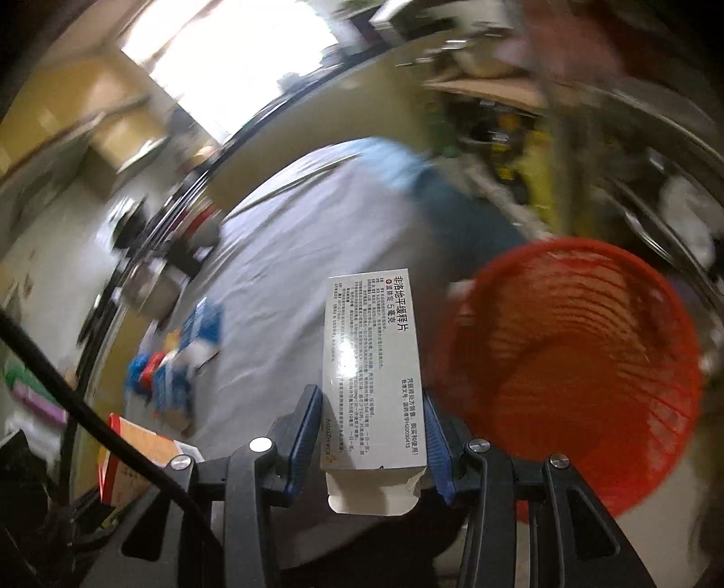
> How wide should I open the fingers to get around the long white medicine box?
4.1 cm
